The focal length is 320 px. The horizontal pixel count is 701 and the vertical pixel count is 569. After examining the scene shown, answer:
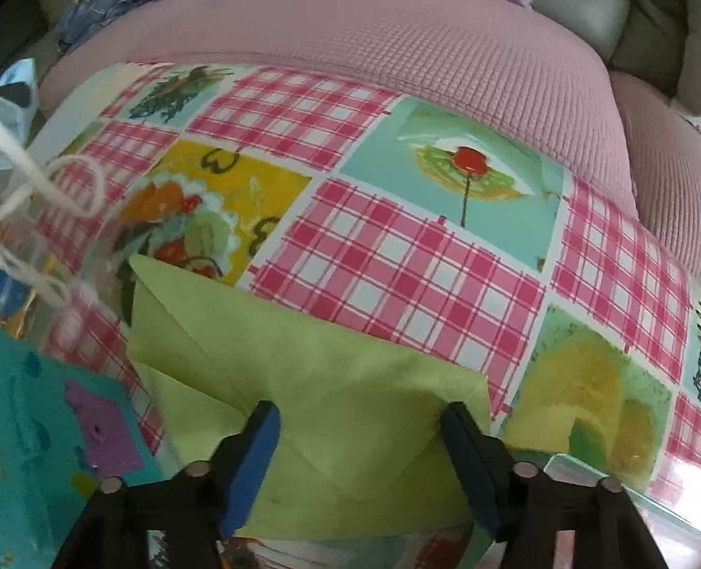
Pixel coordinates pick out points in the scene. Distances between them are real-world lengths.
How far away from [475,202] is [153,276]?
16.7 cm

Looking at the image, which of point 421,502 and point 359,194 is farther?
point 359,194

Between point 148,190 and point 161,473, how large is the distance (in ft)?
0.527

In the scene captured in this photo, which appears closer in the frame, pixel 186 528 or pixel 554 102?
pixel 186 528

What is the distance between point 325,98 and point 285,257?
0.392 feet

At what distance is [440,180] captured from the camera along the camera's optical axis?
15.5cm

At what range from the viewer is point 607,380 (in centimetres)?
11.3

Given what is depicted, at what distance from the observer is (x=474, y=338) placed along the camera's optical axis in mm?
125

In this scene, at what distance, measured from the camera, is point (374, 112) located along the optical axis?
0.579 ft

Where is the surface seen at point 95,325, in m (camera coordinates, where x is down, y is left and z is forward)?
(0.018, 0.143, 0.135)

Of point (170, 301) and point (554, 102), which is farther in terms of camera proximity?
point (554, 102)

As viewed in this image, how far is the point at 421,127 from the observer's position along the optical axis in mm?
171

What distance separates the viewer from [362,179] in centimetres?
15.6

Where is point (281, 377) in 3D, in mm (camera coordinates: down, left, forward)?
(36, 27, 120)

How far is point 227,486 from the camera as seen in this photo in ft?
0.207

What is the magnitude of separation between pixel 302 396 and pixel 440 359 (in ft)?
0.185

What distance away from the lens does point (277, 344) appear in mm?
125
